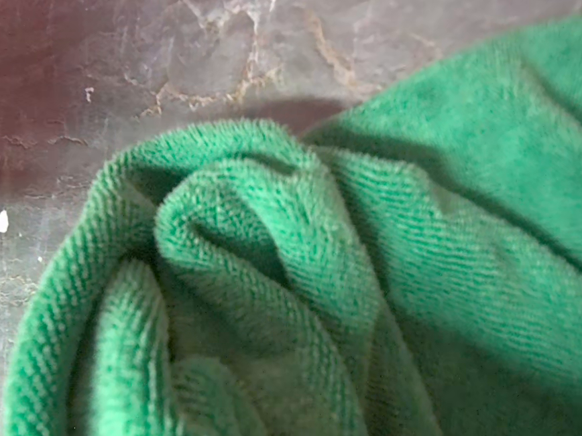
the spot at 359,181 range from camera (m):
0.098
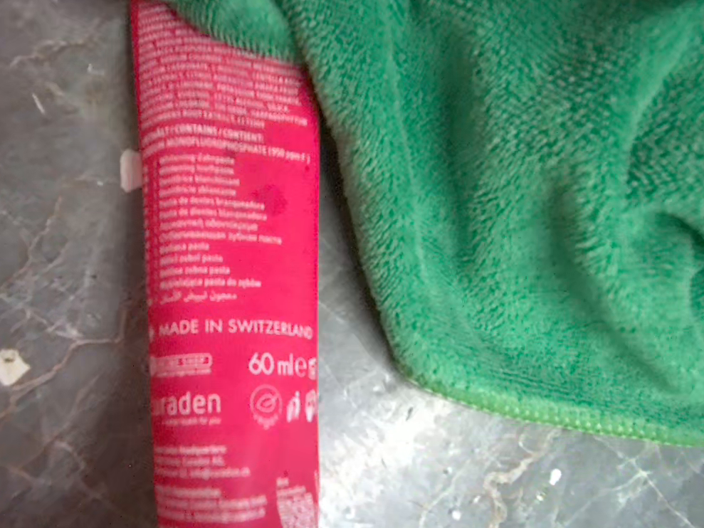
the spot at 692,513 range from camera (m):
0.155
